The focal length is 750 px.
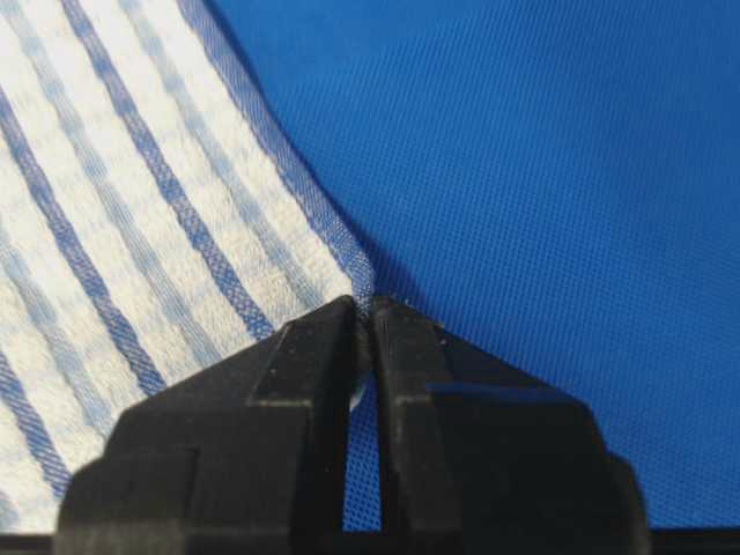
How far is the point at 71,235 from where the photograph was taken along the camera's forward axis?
0.179 metres

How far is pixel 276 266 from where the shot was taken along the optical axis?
0.177 m

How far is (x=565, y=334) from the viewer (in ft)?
0.578

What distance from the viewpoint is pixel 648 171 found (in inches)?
7.47

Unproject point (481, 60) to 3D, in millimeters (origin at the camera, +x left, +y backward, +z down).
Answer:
(-30, -196, -59)

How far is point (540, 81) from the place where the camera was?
0.641 feet

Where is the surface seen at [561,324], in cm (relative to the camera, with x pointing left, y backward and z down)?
(-4.6, -17.7, 0.8)

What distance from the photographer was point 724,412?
173 millimetres

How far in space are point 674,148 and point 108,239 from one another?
0.469 feet

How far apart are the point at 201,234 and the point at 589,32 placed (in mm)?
115

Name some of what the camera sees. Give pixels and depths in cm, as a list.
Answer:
- blue towel (128, 221): 17.9 cm

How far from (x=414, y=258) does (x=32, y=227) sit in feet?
0.300

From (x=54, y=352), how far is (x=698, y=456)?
0.148 metres

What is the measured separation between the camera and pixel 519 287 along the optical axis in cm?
17.9

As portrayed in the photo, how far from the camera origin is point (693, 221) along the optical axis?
7.34 inches
